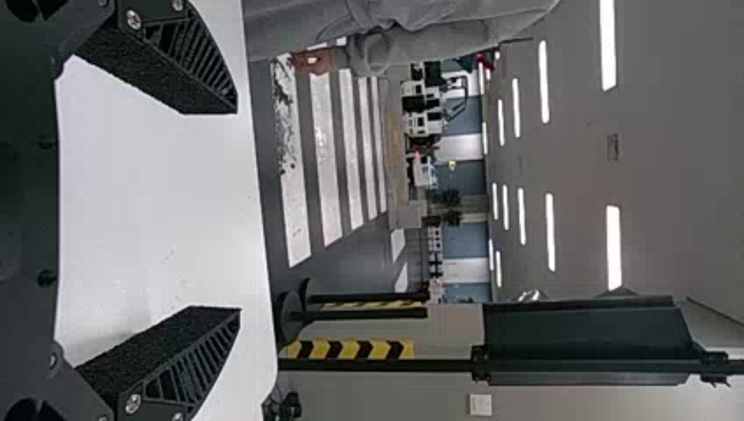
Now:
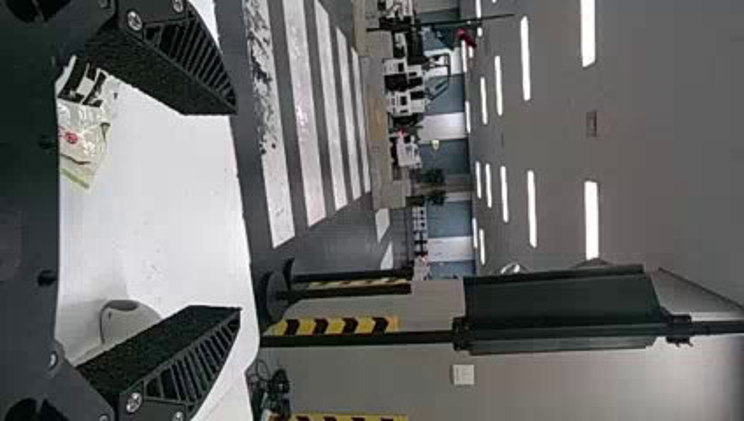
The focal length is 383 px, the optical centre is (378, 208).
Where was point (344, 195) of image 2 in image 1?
[361, 215]
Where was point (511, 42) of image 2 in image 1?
[529, 65]
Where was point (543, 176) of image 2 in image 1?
[562, 199]
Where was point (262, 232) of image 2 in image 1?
[279, 253]
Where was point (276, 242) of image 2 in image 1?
[292, 263]
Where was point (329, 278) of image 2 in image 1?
[343, 299]
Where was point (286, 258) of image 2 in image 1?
[302, 278]
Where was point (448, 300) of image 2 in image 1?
[466, 327]
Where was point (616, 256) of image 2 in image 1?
[641, 285]
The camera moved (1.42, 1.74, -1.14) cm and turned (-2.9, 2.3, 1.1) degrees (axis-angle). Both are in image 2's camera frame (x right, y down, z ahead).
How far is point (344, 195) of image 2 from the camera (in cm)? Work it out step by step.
Match in image 1: (361, 215)
Lens distortion: small
Corrected for the turn = (361, 215) rotated by (2.9, -2.3, -1.1) degrees = (346, 196)
Disparity in x = 346 − 344 = 2 px, too small to triangulate
Estimated depth ≈ 458.2 cm
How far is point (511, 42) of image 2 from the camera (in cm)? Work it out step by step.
Match in image 1: (529, 65)
Lens distortion: small
Corrected for the turn = (529, 65) rotated by (2.9, -2.3, -1.1) degrees = (511, 42)
Disparity in x = 511 − 511 = 0 px, too small to triangulate
Estimated depth ≈ 680.3 cm
